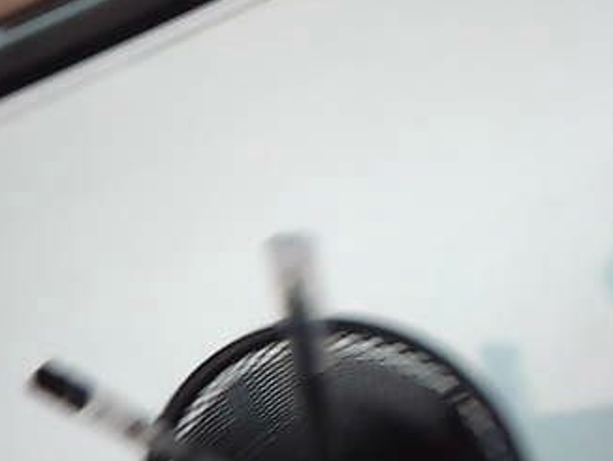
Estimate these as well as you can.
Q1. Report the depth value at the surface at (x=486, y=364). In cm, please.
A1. 31.7

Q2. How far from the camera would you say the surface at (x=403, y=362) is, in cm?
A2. 22.0

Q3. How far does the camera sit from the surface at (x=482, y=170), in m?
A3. 0.369

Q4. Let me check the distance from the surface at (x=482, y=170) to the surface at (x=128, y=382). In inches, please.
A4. 6.8

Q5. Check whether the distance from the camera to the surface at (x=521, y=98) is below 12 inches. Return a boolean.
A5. False

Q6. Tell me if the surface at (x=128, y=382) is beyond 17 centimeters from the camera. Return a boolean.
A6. True

